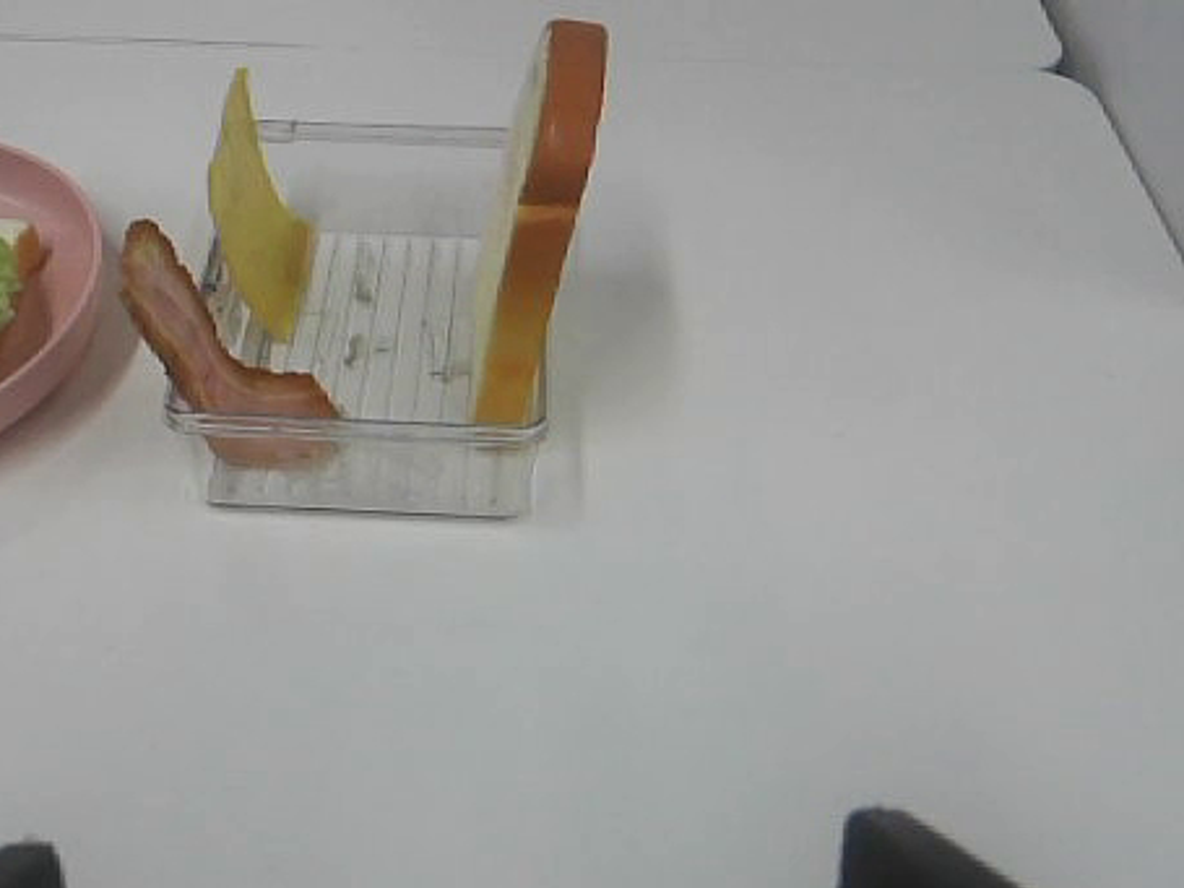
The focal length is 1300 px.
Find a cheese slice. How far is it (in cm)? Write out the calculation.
Location: (253, 194)
Endpoints: (226, 97), (295, 332)
Size in the image = √((295 - 226)² + (332 - 97)²) = 245 px
True size ≈ 9.4 cm
Distance = focal length · true size / size in the image = 1300 · 9.4 / 245 = 49.9 cm
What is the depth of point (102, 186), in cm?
61.3
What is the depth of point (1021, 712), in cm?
41.9
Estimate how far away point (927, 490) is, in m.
0.482
